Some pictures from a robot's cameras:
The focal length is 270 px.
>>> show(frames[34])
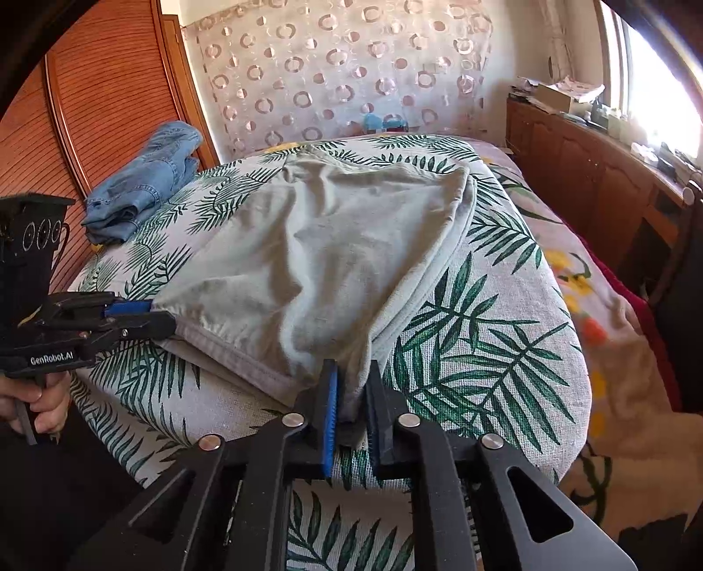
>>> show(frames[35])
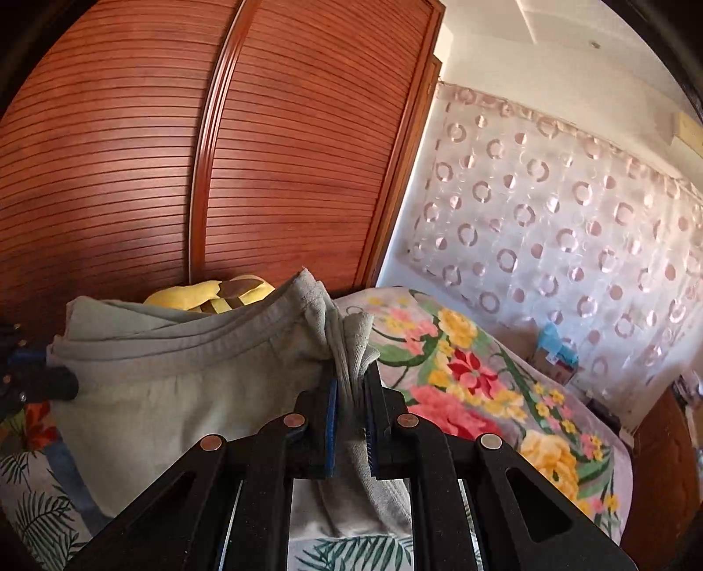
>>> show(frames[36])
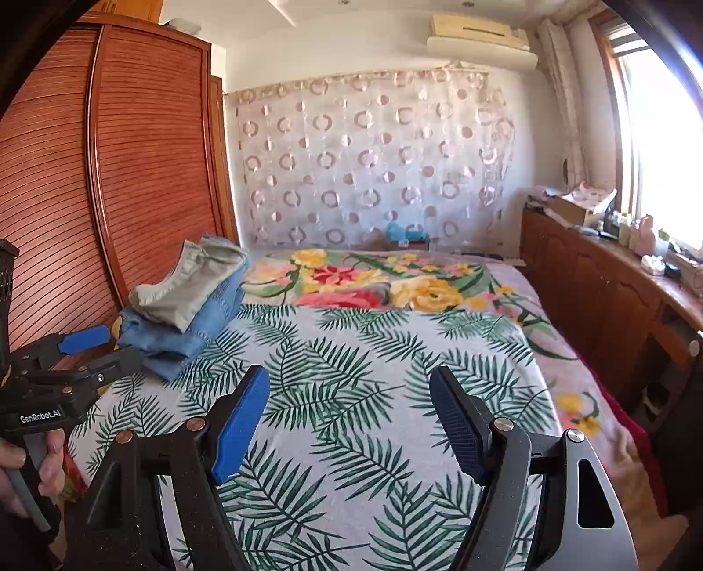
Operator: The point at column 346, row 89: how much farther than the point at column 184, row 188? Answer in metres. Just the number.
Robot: 0.624
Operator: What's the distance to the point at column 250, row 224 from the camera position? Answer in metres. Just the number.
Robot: 2.274
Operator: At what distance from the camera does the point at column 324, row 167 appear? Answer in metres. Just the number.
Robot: 1.947
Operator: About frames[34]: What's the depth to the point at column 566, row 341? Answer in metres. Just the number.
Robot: 0.108
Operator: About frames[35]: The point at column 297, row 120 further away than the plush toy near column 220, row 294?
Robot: yes
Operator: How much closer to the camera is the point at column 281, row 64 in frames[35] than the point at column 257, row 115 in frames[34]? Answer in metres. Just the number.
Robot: 1.306
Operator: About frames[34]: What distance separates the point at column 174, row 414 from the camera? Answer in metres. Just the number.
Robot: 0.124
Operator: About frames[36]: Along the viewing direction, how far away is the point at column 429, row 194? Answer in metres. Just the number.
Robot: 1.923
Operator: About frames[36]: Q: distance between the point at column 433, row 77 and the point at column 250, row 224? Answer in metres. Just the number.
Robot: 1.870
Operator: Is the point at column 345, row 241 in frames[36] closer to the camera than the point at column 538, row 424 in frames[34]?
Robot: no
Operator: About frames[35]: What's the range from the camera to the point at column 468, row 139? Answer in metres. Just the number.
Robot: 1.504
